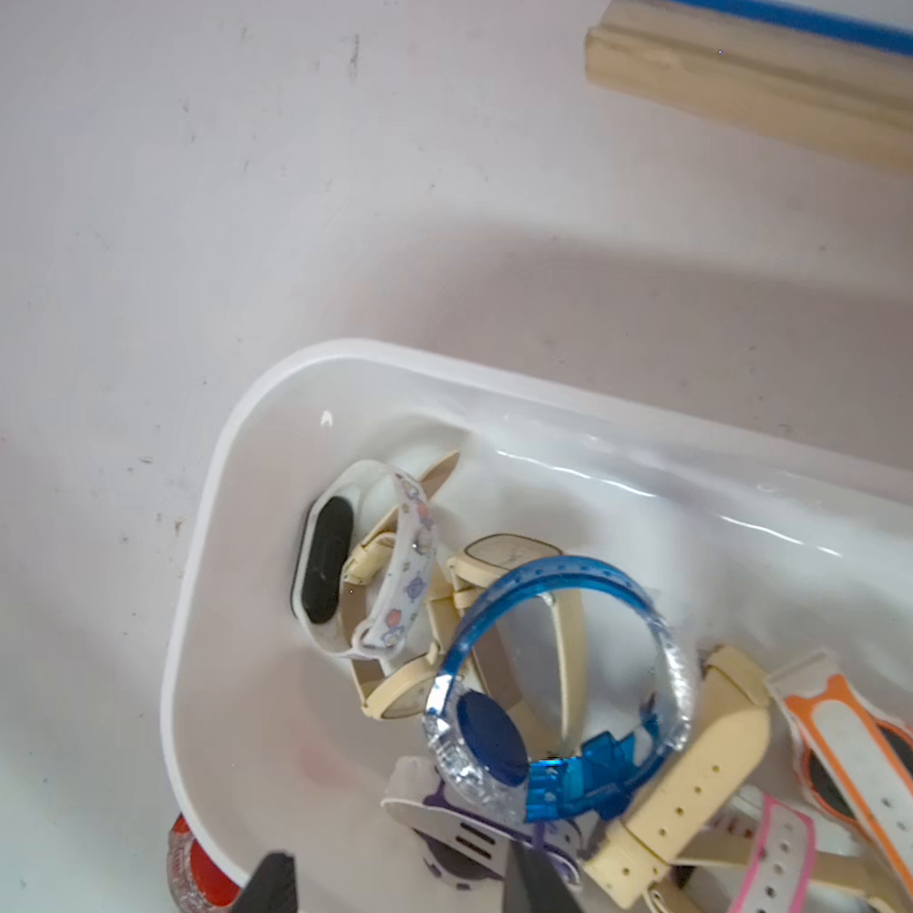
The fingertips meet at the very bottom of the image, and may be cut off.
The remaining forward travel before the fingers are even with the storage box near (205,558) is 11.8 centimeters.
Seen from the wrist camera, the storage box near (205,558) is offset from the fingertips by 7.1 centimeters left.
